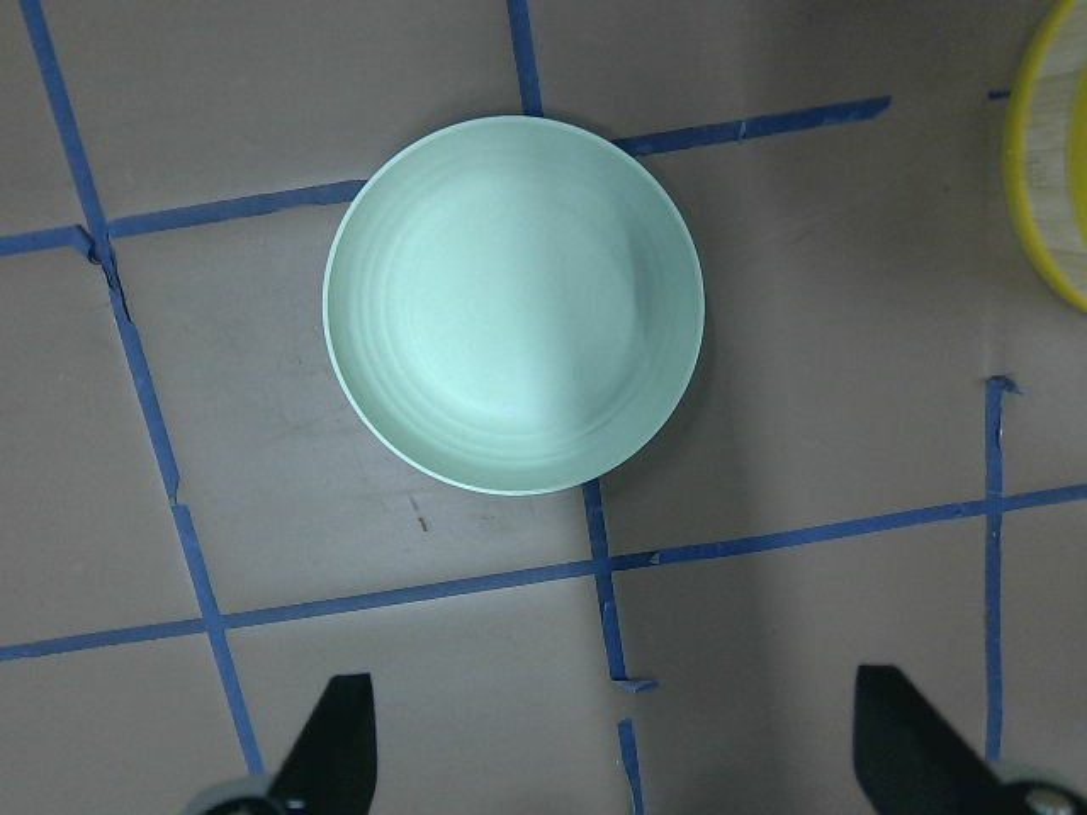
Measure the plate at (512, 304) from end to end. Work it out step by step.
Physical size ≈ 20.0 cm
Endpoints: (323, 305), (705, 305)
Apparent size = 705 − 323 = 382 px
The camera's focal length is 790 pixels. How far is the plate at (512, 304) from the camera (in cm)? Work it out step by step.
Distance = focal length × physical size / apparent size = 790 × 20.0 / 382 = 41.4 cm
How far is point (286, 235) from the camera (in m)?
0.424
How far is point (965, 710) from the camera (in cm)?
52.0
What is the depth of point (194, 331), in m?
0.436
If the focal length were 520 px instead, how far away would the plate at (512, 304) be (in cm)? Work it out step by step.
Distance = focal length × physical size / apparent size = 520 × 20.0 / 382 = 27.2 cm
